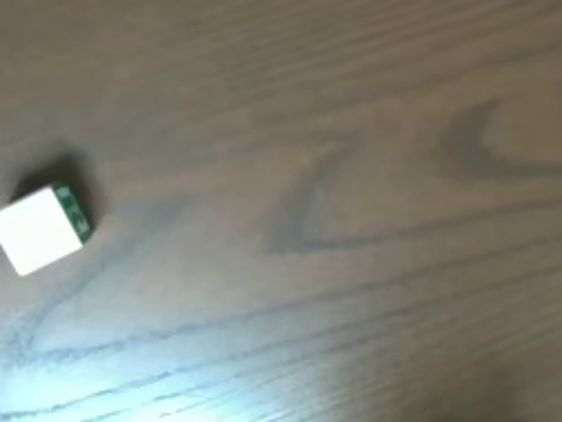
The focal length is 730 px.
Operator: Would the centre of the photo get closer to the block located at (39, 226) if the block located at (39, 226) were nudged slightly rightward?
Robot: Yes.
Operator: If the right half of the photo were blacked out, could you still see the block located at (39, 226)?
Robot: Yes.
